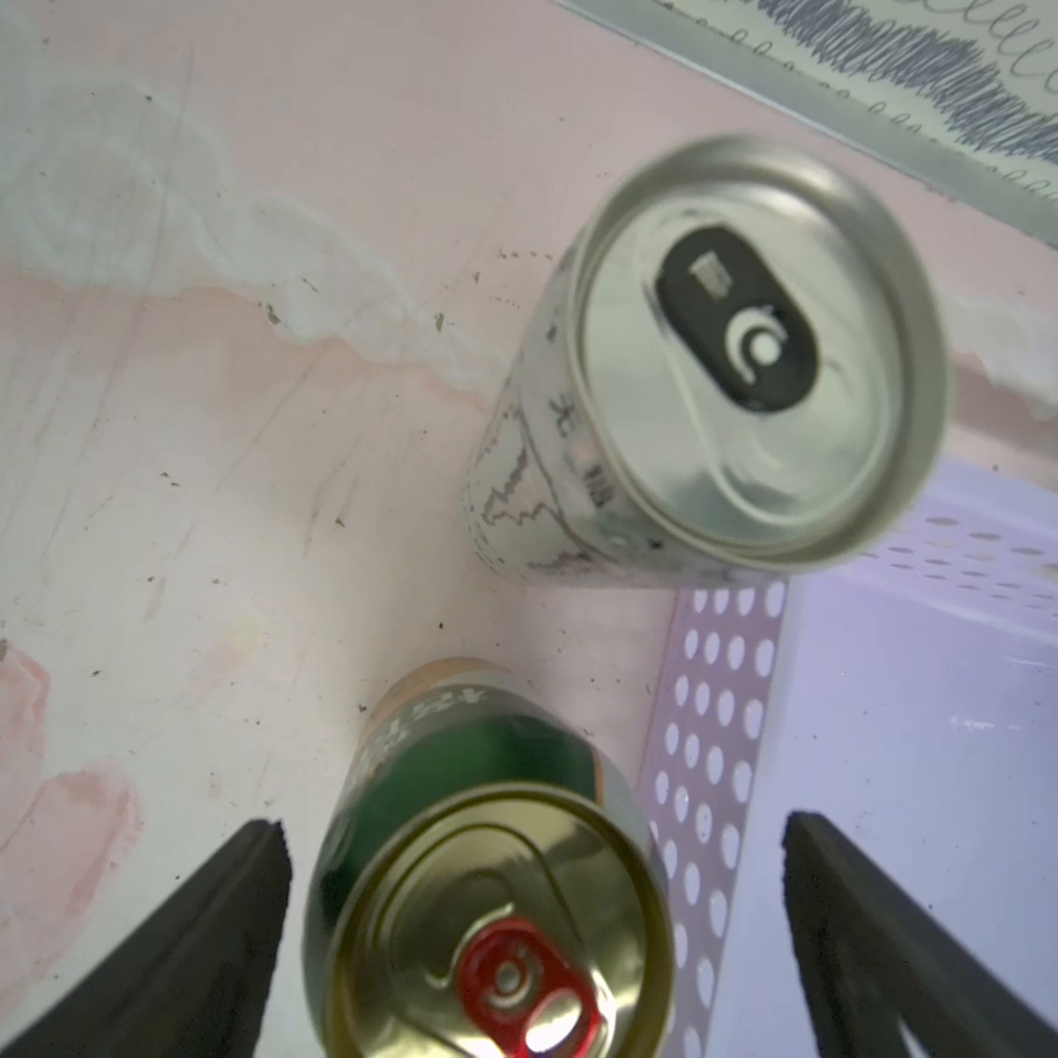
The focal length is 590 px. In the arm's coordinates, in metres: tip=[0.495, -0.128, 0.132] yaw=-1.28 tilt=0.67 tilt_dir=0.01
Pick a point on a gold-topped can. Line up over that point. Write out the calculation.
Gold-topped can: pixel (488, 924)
Going straight down, the gripper lands at: (534, 851)
Offset right in the picture: about -0.008 m
Offset up in the picture: about -0.009 m
Picture right, in the arm's axes = (cos(yaw), sin(yaw)) = (cos(-1.28), sin(-1.28)) = (0.287, -0.958)
Picture up, in the arm's axes = (-sin(yaw), cos(yaw)) = (0.958, 0.287)
Move = offset right * picture right + offset up * picture up = -0.008 * (0.287, -0.958) + (-0.009) * (0.958, 0.287) = (-0.011, 0.005) m
Goal = tip + move = (0.495, -0.128) + (-0.011, 0.005) = (0.484, -0.123) m
Distance to move = sqrt((-0.011)^2 + 0.005^2) = 0.012 m
Lined up before the move (within 0.02 m)? 0.012 < 0.02, so yes
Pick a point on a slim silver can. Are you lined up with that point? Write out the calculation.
Slim silver can: pixel (752, 356)
Going straight down, the gripper lands at: (534, 851)
Offset right in the picture: about 0.020 m
Offset up in the picture: about 0.065 m
Picture right, in the arm's axes = (cos(yaw), sin(yaw)) = (cos(-1.28), sin(-1.28)) = (0.287, -0.958)
Picture up, in the arm's axes = (-sin(yaw), cos(yaw)) = (0.958, 0.287)
Move = offset right * picture right + offset up * picture up = 0.020 * (0.287, -0.958) + 0.065 * (0.958, 0.287) = (0.068, -0.001) m
Goal = tip + move = (0.495, -0.128) + (0.068, -0.001) = (0.563, -0.129) m
Distance to move = sqrt(0.068^2 + (-0.001)^2) = 0.068 m
Lined up (within 0.02 m)? 0.068 >= 0.02, so no
